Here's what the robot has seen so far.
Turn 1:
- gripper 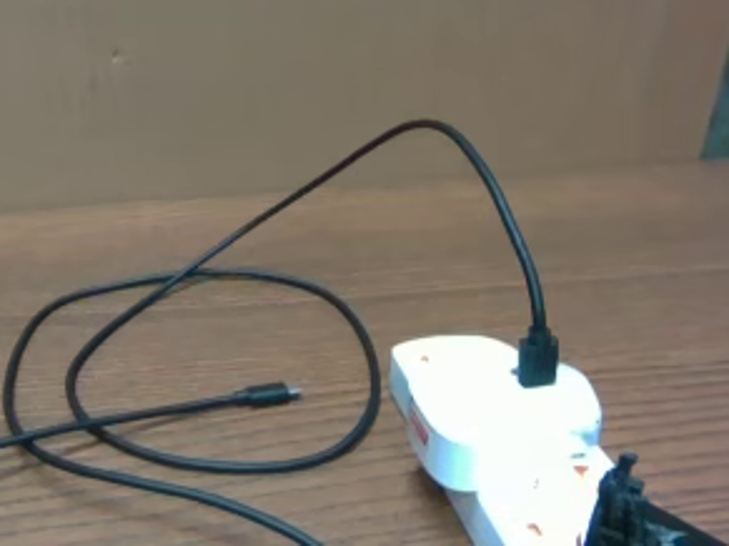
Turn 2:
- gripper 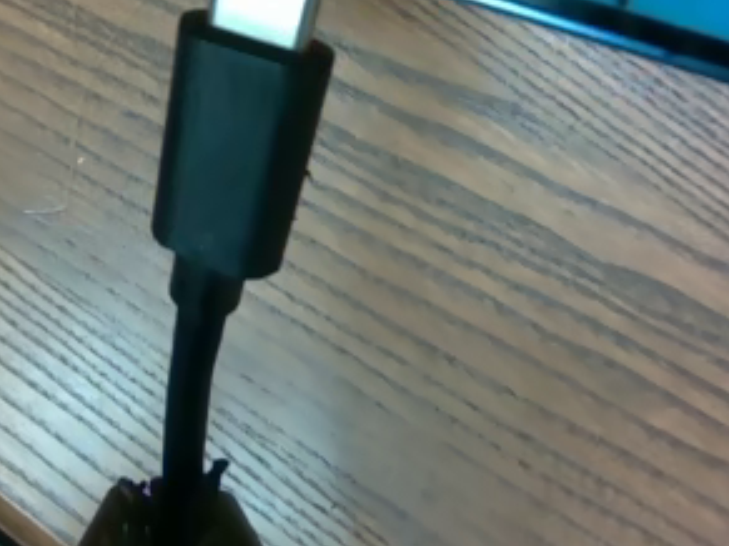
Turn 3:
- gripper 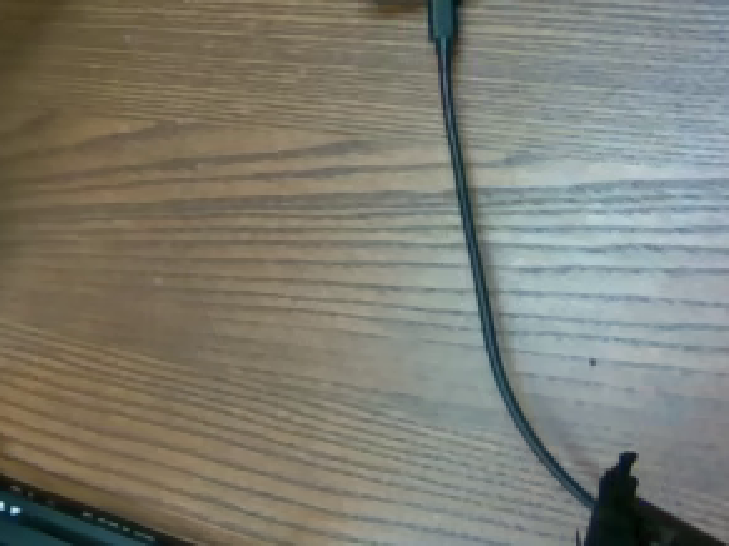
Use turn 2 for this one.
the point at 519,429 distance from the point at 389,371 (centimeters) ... 3.8
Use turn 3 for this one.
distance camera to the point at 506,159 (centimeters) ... 36.7
